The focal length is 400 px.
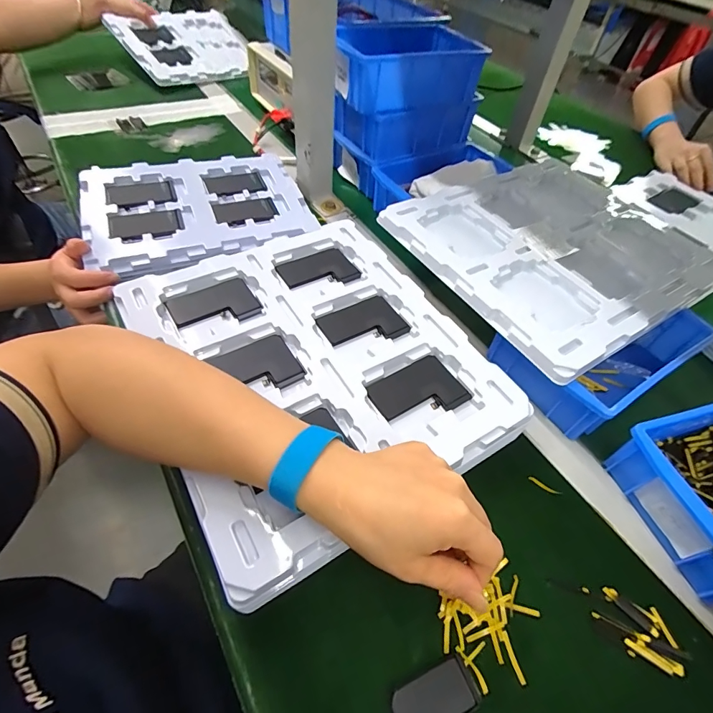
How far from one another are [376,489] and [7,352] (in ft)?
0.813

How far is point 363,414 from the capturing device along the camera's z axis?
0.334 m

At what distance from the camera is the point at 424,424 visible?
1.118 feet

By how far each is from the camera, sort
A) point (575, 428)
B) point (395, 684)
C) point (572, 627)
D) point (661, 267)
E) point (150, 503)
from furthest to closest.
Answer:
point (150, 503), point (661, 267), point (575, 428), point (572, 627), point (395, 684)

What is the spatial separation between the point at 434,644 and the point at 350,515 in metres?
0.124

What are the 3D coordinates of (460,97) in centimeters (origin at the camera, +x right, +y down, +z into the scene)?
(14.4, -35.6, 54.8)

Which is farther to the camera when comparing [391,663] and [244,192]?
[244,192]

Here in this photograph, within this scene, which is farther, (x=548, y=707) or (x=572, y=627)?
(x=572, y=627)

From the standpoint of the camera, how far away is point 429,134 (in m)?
0.581

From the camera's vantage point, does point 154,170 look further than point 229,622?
Yes

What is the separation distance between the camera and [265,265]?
434 millimetres

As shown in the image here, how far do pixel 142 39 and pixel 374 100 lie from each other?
65.5cm

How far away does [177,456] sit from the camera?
0.260 meters

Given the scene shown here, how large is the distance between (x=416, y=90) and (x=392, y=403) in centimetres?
42.0

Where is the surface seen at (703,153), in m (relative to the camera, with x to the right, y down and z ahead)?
(0.626, -0.366, 0.719)

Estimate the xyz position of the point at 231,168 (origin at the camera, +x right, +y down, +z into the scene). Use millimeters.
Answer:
(-184, -277, 586)

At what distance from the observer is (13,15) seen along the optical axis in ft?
2.455

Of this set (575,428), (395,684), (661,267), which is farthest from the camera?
(661,267)

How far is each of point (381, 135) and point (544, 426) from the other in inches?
16.93

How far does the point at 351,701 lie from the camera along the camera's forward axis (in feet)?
0.820

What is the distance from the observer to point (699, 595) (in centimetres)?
30.4

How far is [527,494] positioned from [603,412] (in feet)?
0.313

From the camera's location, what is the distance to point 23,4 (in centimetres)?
73.0
